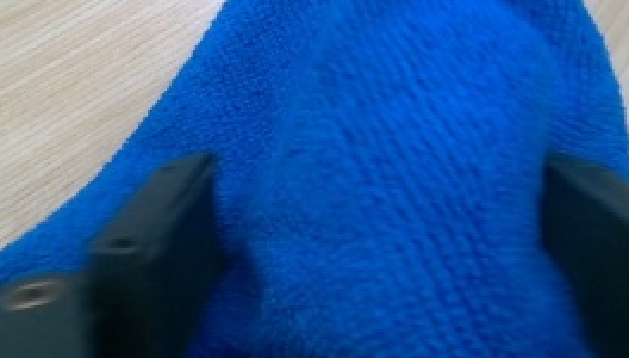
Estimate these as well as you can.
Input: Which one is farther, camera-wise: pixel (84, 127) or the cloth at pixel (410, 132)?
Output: Pixel (84, 127).
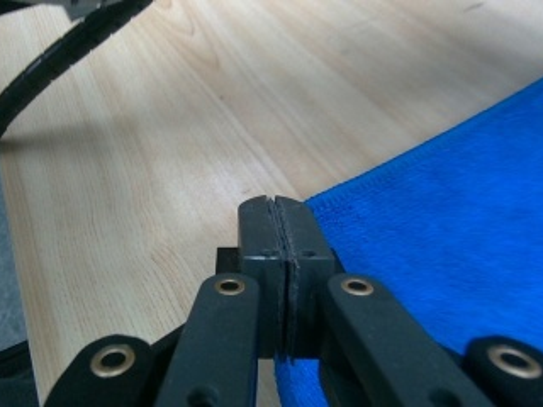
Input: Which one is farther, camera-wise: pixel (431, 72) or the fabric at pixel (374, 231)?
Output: Pixel (431, 72).
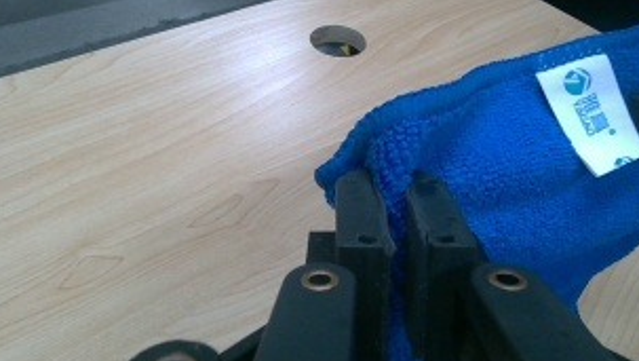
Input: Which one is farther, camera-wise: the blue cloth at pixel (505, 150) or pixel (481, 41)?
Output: Pixel (481, 41).
